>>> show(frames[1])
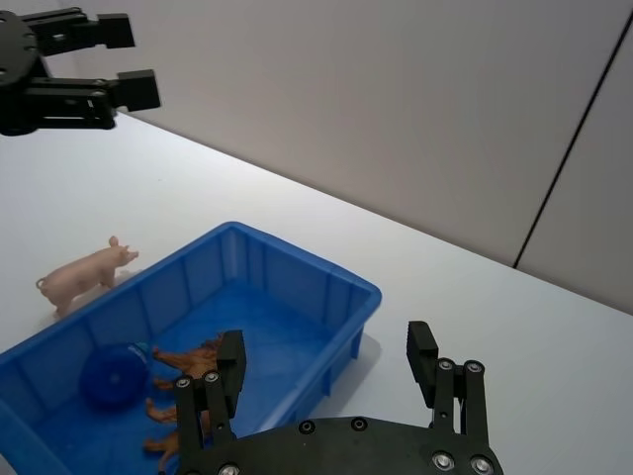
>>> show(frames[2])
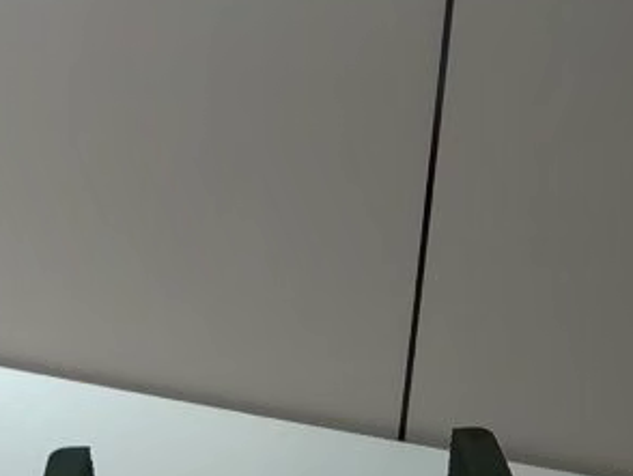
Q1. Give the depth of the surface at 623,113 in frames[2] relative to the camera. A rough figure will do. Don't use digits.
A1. four hundred seventy millimetres

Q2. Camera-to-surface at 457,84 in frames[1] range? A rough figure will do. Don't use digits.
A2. four hundred thirty-four millimetres

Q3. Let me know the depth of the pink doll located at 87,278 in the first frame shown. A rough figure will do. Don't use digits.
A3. three hundred sixty-four millimetres

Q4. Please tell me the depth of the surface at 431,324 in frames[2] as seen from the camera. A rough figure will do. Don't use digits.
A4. five hundred forty-seven millimetres

